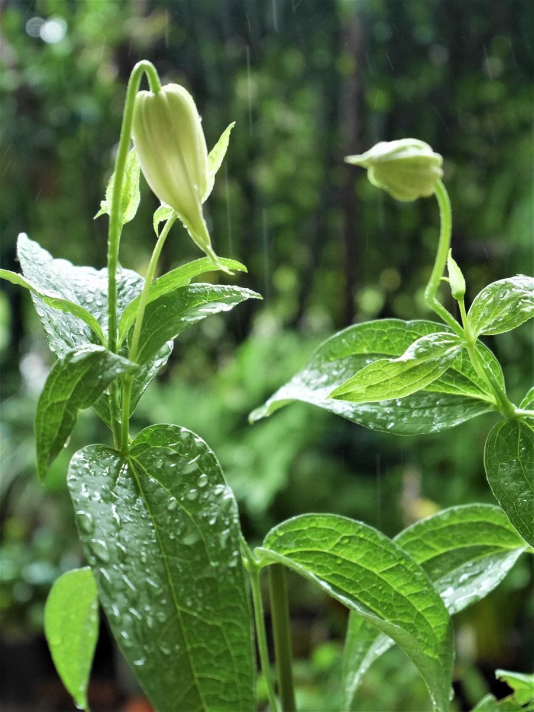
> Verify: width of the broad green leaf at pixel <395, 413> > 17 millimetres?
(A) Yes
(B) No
A
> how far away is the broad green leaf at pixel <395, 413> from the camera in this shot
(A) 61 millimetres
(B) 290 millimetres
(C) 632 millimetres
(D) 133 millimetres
B
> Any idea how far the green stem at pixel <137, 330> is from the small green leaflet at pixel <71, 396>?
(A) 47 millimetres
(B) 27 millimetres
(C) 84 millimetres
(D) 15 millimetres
B
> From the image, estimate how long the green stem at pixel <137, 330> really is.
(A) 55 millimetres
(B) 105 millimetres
A
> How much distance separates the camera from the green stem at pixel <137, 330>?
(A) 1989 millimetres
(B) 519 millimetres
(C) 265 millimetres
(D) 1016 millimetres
C
